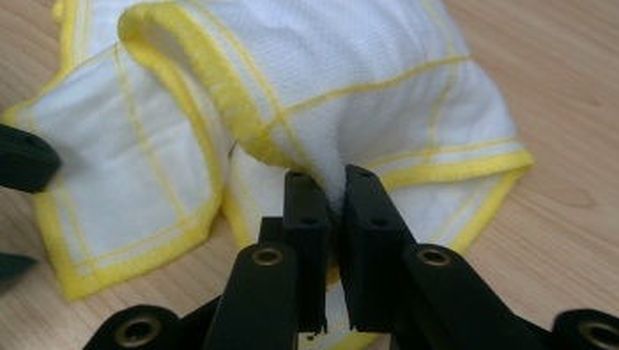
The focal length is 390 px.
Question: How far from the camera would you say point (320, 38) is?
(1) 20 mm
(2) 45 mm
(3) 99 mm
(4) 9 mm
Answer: 3

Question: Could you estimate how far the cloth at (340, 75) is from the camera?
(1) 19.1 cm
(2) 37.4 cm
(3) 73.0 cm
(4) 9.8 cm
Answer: 4

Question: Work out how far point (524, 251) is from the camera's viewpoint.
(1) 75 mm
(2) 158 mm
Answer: 2

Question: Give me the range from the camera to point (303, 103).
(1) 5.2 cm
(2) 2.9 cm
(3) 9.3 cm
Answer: 3

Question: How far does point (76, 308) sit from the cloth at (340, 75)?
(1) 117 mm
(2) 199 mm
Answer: 1

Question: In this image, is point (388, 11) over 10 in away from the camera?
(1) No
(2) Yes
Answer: 1

